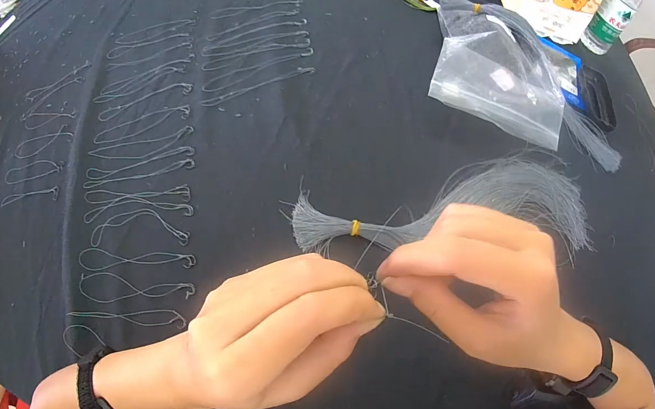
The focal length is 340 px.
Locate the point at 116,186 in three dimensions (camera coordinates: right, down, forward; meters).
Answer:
(-0.217, -0.018, 0.302)

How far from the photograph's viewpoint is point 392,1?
0.417 metres

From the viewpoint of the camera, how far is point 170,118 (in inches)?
13.18

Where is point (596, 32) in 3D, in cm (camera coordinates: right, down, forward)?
(43.2, -28.5, 37.1)

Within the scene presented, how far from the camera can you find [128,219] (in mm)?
289

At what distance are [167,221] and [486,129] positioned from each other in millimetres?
342

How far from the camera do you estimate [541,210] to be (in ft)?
1.007

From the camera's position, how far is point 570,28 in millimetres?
381

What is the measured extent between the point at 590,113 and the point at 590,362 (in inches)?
13.42

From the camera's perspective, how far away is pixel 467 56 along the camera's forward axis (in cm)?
32.3

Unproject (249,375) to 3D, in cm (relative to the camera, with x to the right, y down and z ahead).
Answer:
(-3.2, 6.8, 12.2)

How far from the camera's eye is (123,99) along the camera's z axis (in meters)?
0.342

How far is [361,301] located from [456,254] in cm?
4.2

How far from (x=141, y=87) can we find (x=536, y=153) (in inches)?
18.46

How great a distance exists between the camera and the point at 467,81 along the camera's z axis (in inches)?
12.71

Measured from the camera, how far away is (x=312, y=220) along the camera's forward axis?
29.4 centimetres
